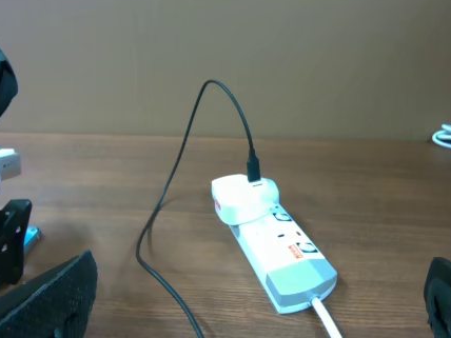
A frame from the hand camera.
i need the depth for the socket
Measure in centimeters.
Answer:
35.0 centimeters
need width of the socket
Measure in centimeters.
Answer:
6.5 centimeters
